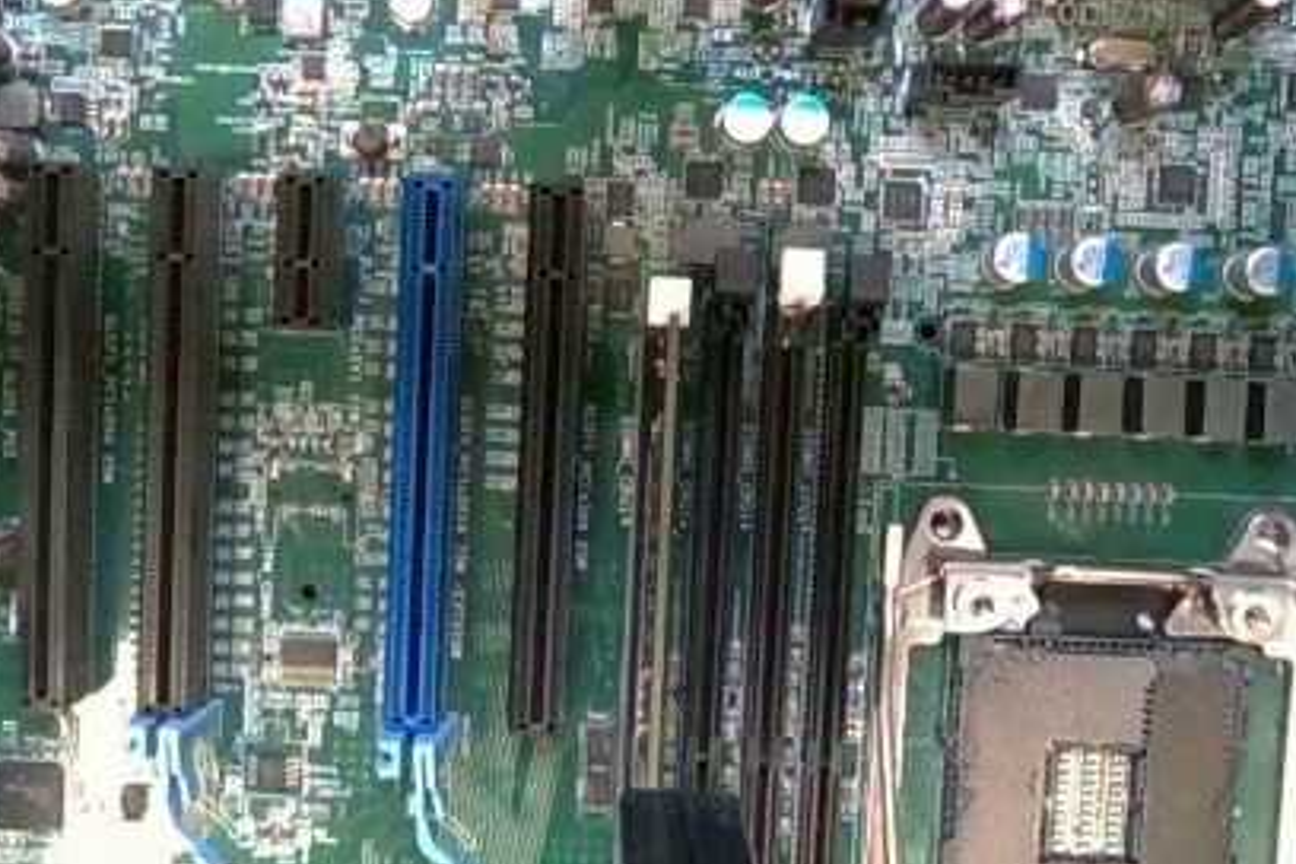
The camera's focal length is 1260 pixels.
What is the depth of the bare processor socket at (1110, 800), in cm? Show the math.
Physical size ≈ 5.6 cm
Edges: (951, 789), (1271, 812)
Size in pixels = sqrt((1271 - 951)^2 + (812 - 789)^2) = 321 px
Distance = focal length * physical size / size in pixels = 1260 * 5.6 / 321 = 22.0 cm
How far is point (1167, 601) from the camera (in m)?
0.21
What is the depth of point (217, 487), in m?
0.21
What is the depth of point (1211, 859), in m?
0.21
